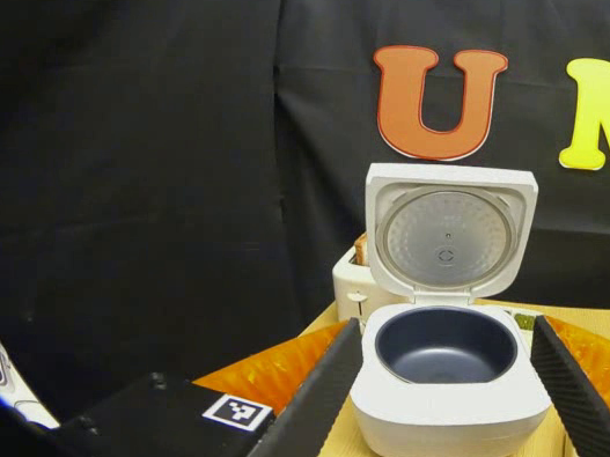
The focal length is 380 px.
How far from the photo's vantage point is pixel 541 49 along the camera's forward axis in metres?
0.57

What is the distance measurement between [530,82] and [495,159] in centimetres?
21.0

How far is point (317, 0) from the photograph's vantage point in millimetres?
764

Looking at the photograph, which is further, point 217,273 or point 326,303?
point 326,303

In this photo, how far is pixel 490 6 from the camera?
1.927 ft

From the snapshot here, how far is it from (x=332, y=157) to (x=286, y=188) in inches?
6.40

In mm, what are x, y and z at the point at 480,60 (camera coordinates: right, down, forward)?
(354, -408, 642)

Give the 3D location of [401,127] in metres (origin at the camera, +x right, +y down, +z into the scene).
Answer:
(0.210, -0.257, 0.781)

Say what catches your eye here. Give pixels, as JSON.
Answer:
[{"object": "rice cooker", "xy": [448, 384]}]

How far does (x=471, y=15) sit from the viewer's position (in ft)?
2.02

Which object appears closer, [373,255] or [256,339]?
[373,255]

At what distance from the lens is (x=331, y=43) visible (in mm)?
786

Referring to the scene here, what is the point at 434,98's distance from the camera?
28.47 inches

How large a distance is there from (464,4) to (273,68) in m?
0.50

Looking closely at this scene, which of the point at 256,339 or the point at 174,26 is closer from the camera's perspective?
the point at 174,26

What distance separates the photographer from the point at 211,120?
763mm

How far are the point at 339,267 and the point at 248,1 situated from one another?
2.266 feet

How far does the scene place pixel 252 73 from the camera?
80.0 cm
